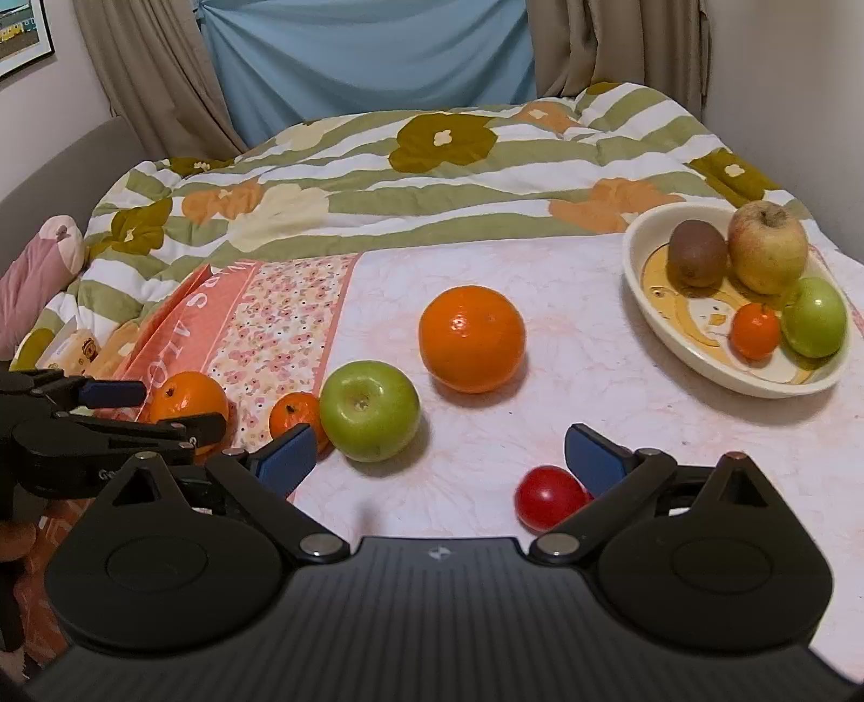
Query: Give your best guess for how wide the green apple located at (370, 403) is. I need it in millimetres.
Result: 51 millimetres
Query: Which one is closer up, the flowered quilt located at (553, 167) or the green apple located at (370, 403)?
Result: the green apple
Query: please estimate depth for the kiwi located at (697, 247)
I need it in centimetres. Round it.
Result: 24 centimetres
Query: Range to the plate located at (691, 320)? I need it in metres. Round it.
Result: 0.24 metres
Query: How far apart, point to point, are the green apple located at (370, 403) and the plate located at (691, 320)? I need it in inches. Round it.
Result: 9 inches
